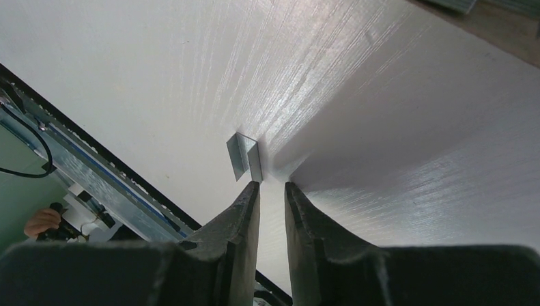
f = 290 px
Could you estimate how far the spot at (278, 87) is from the camera? around 4.1 inches
How far off is the spot at (22, 194) from whoever took this picture? around 52.0 inches
The spot at (306, 28) and the spot at (297, 119): how much farther off is the second one? around 1.2 inches
does the camera sit more than 20 inches from the spot at (131, 136) no
How far does the spot at (399, 175) lie from the point of view of this shot? around 3.9 inches
Let me check the distance from the spot at (229, 98) to the spot at (278, 87). around 1.2 inches
How far back from the lens is the spot at (229, 98)? around 5.0 inches
